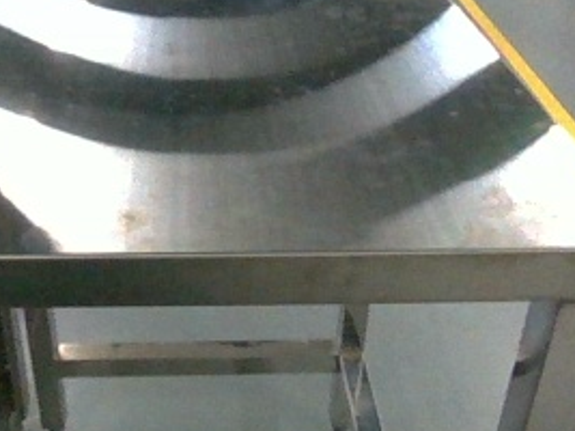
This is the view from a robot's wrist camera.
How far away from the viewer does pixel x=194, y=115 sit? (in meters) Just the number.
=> 0.675
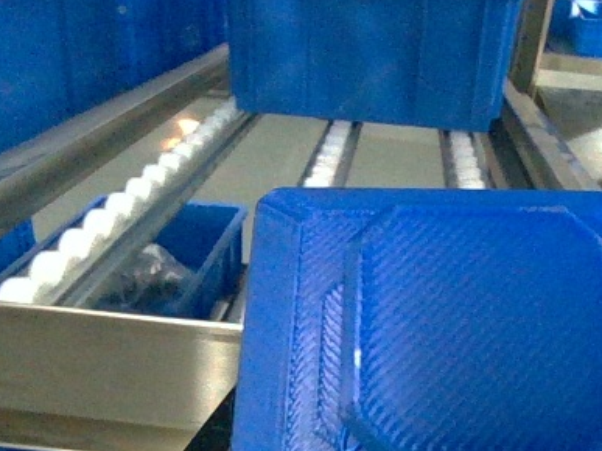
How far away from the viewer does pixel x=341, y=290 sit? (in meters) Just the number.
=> 0.064
